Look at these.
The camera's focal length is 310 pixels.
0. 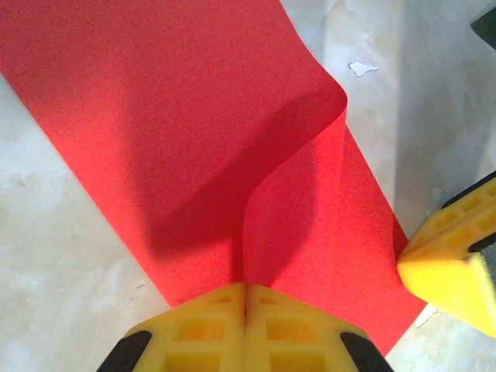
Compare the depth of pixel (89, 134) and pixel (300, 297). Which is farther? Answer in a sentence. Pixel (300, 297) is the farther one.
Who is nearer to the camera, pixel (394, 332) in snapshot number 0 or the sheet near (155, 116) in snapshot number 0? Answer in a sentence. The closer one is the sheet near (155, 116) in snapshot number 0.
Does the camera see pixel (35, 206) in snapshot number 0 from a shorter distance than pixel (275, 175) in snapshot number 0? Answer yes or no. yes
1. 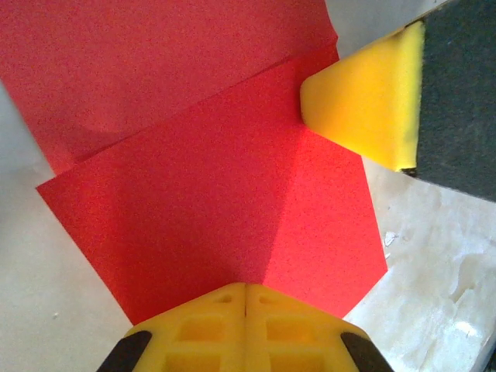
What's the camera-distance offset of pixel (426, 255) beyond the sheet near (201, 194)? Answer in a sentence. That's about 77 millimetres.
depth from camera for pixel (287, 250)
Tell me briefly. 104 millimetres.
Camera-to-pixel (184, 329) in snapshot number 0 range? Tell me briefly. Roughly 71 millimetres.
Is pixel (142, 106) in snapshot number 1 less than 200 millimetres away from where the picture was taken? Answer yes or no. yes
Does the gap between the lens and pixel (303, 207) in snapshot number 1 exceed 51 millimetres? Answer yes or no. yes
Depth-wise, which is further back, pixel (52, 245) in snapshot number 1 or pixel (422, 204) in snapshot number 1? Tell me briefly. pixel (422, 204) in snapshot number 1
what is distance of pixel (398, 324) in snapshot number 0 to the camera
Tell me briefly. 134 millimetres or so.
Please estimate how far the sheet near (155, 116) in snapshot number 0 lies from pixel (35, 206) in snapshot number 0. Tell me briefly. Approximately 44 millimetres.
